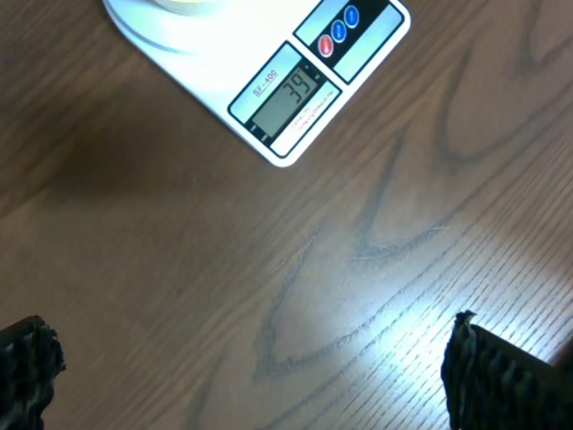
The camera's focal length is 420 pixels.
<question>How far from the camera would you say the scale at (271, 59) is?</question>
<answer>29.7 centimeters</answer>
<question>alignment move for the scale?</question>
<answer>1.3 centimeters right and 3.4 centimeters up</answer>
